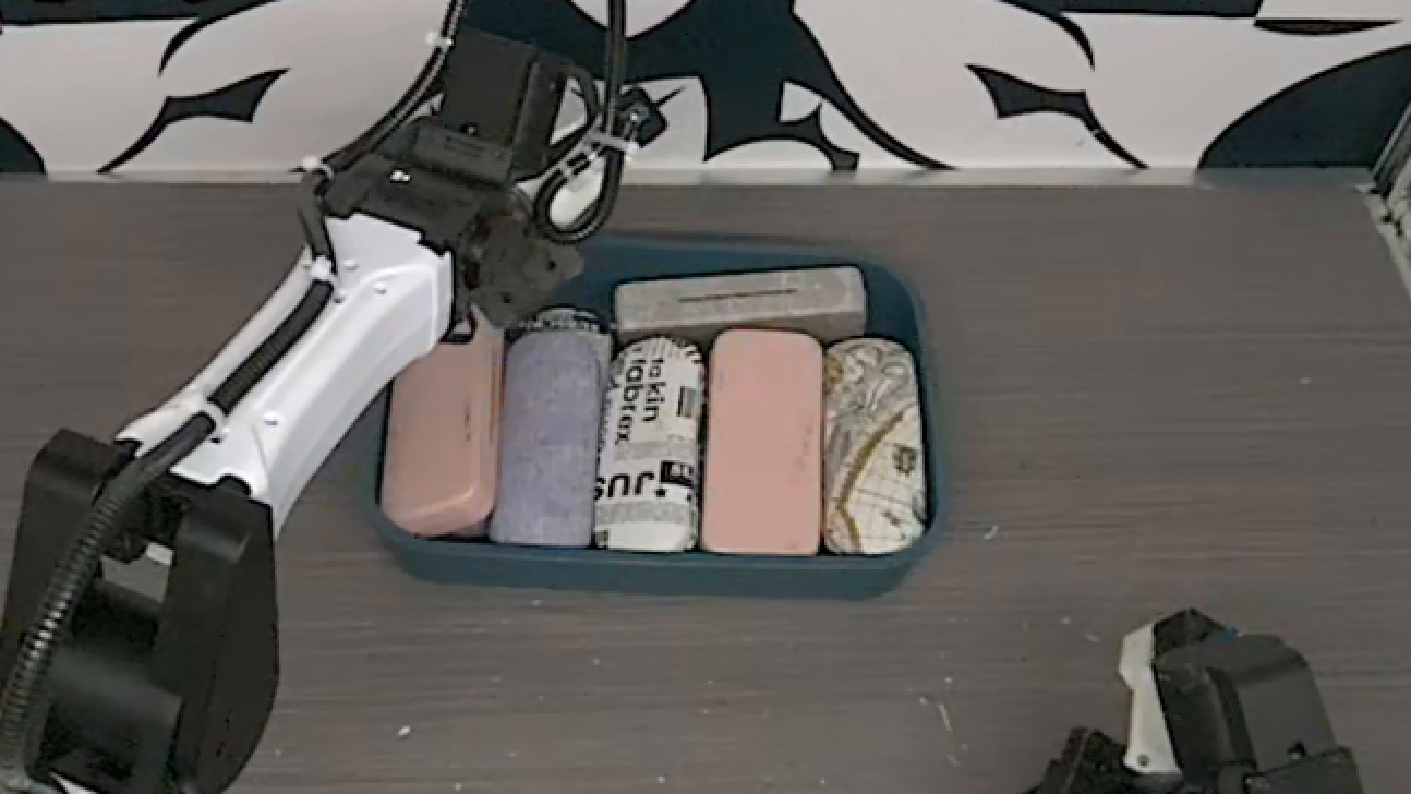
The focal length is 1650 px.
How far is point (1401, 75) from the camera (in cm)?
121.5
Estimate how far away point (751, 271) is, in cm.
108.9
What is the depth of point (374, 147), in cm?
80.9
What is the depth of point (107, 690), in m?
0.608
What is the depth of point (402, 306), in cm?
71.2
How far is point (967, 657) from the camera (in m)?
0.995
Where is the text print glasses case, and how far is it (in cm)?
(646, 470), 98.8 cm
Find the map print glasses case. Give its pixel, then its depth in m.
(875, 465), 0.990 m
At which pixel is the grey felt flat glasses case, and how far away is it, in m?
(831, 297), 1.052 m
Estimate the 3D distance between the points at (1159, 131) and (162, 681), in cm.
93.9
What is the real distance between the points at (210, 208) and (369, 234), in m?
0.530
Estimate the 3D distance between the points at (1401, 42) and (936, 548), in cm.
55.5
